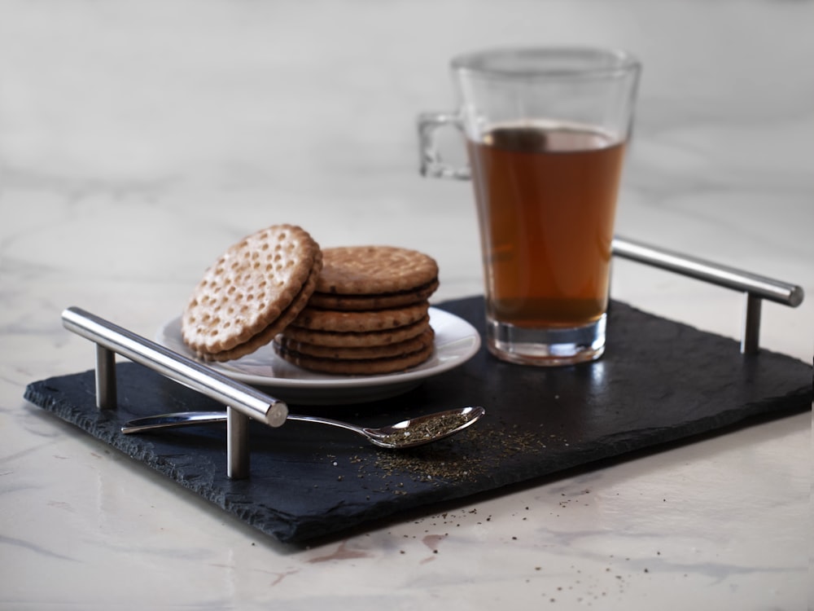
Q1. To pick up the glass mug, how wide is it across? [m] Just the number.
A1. 0.086

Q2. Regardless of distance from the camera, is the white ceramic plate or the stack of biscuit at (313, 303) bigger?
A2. white ceramic plate

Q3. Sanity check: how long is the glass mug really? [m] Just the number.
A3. 0.138

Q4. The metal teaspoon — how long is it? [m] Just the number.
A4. 0.138

